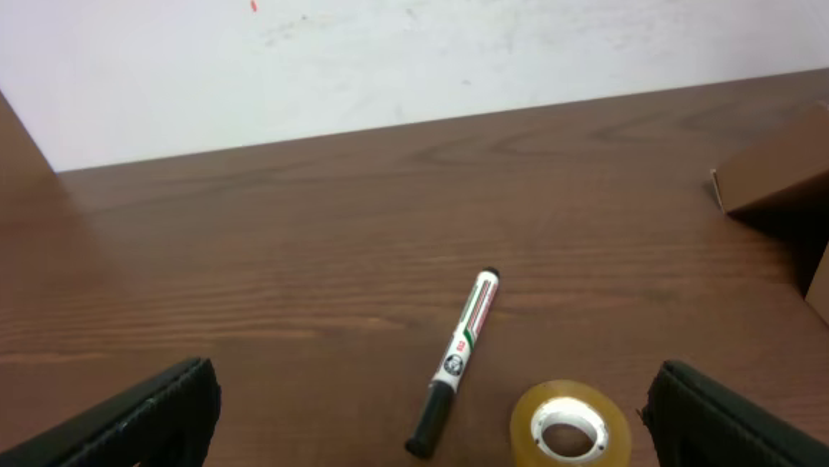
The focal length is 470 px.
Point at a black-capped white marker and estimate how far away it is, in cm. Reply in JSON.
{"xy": [445, 380], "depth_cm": 26.0}
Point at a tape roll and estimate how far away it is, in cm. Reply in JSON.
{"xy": [560, 401], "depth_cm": 23.2}
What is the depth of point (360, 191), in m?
0.483
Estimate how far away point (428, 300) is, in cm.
33.5
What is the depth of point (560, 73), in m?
0.567
